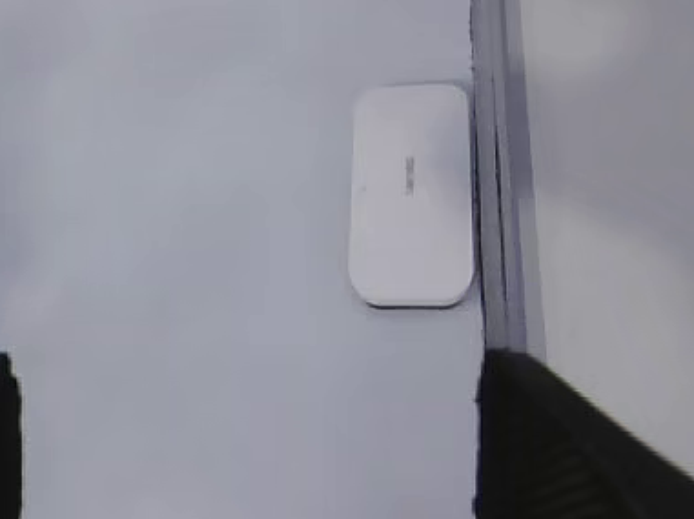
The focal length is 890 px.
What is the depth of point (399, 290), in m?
0.45
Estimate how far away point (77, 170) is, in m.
0.54
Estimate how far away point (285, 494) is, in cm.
41.9
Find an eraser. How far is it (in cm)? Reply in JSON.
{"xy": [412, 197], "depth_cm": 46.4}
